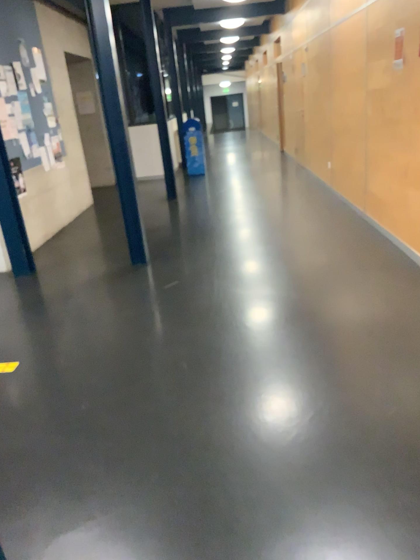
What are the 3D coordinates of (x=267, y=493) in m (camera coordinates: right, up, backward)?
(0.21, -0.79, -1.77)

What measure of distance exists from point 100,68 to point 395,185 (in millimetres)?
2713

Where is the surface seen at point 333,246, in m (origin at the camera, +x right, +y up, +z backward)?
(1.14, 0.31, -4.36)

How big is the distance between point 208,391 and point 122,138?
2.59m

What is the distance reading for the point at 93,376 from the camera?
2.68 meters

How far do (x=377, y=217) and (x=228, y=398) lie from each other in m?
2.98

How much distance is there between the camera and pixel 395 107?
3.97 meters

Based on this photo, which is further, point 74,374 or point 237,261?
point 237,261

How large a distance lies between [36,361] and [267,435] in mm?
1595

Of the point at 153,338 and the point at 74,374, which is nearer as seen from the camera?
the point at 74,374

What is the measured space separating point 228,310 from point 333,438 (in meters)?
1.44

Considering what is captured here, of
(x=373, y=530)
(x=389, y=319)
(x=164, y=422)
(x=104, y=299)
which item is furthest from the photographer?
(x=104, y=299)

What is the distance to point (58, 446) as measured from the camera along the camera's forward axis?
2.14 metres

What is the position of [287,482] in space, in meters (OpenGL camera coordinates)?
(0.29, -0.77, -1.80)

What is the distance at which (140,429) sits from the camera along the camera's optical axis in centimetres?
219

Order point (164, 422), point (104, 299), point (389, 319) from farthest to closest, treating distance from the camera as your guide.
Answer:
point (104, 299), point (389, 319), point (164, 422)

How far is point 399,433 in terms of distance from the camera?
1.99 metres

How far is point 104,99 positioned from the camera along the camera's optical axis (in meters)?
4.00

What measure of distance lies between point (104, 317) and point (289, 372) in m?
1.51

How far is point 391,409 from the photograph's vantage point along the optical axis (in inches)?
84.2

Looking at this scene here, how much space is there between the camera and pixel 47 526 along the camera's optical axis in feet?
5.72

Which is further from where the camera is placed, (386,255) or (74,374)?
(386,255)

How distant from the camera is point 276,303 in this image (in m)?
3.34
